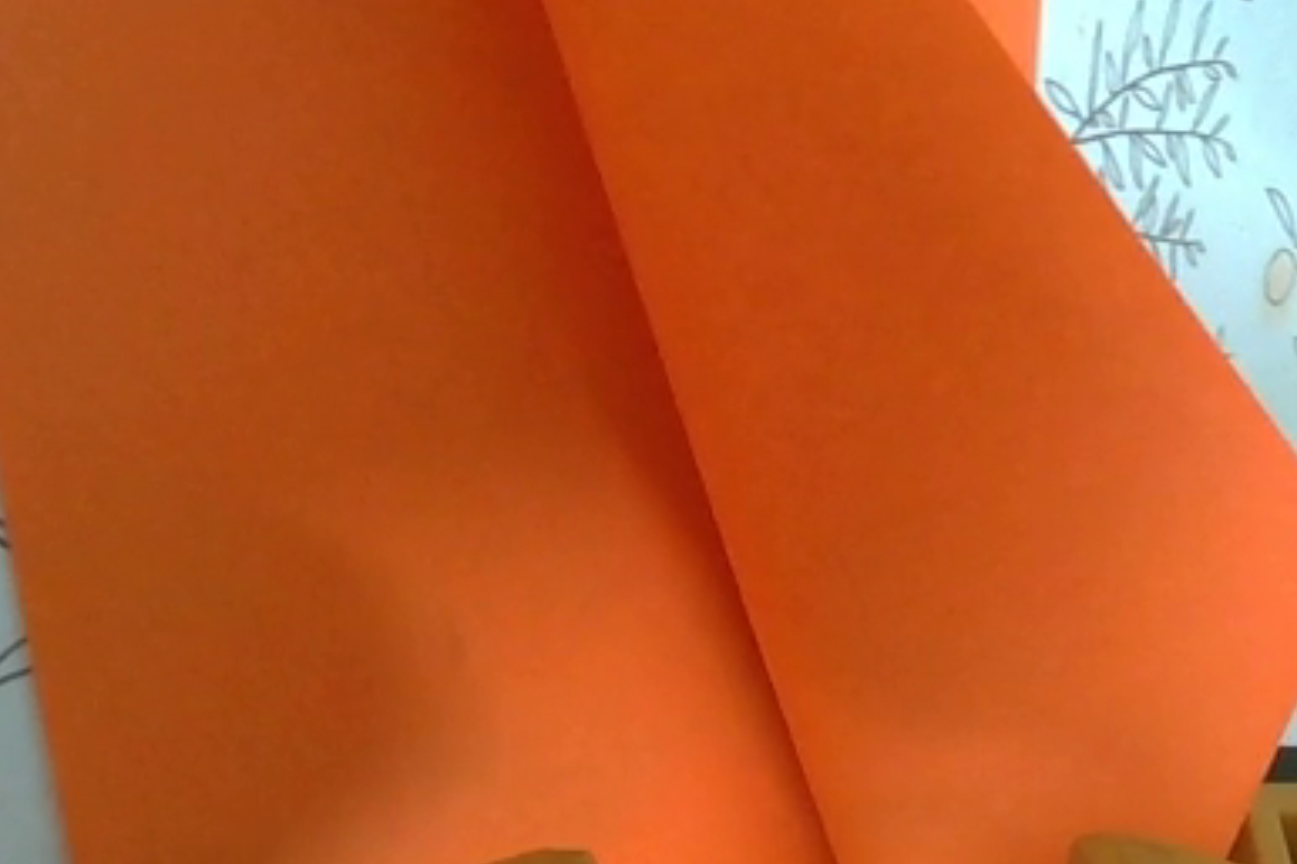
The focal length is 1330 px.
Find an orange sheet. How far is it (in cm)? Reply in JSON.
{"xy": [593, 388], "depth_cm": 10.8}
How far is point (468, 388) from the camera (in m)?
0.100
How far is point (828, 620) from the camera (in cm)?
11.0
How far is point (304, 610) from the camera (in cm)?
9.5
